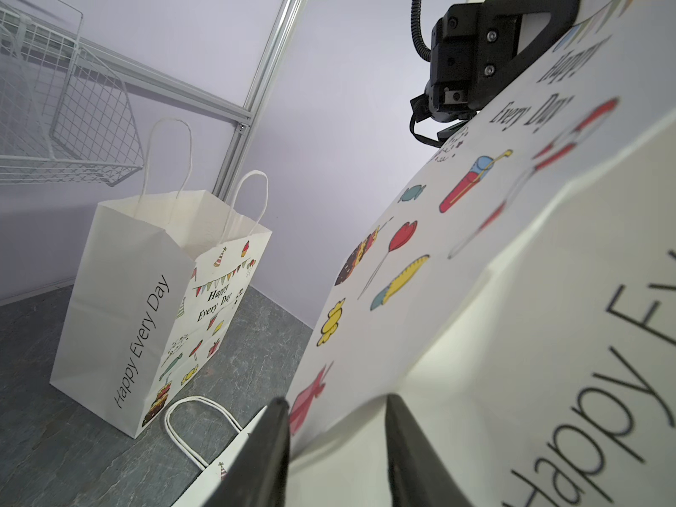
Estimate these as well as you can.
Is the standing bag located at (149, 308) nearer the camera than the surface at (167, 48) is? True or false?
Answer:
true
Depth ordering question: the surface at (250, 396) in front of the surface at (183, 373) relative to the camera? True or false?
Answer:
false
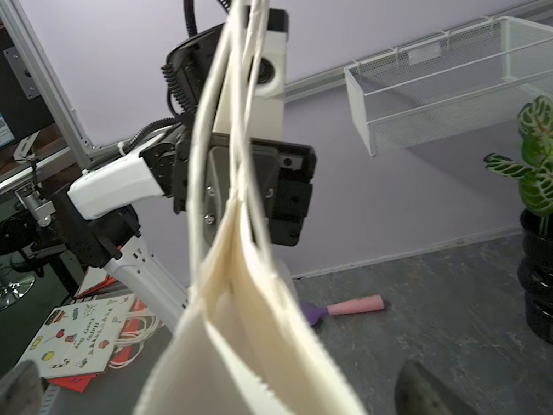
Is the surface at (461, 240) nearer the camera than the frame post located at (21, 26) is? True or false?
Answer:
false
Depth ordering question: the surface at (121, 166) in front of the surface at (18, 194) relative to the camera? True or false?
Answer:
true
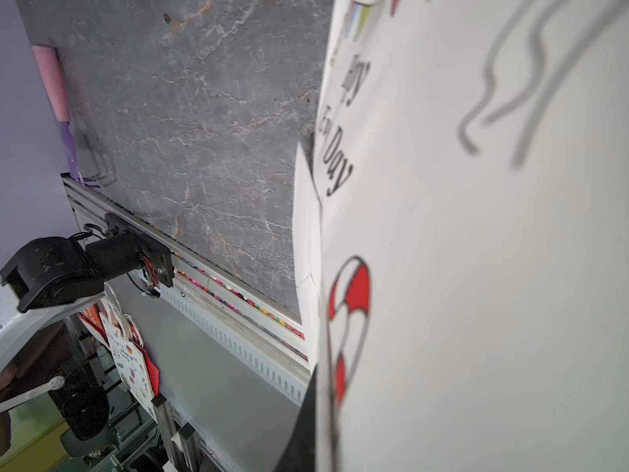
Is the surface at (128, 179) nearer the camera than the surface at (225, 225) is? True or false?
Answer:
false
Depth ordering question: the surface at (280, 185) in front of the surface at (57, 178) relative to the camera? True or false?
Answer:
true
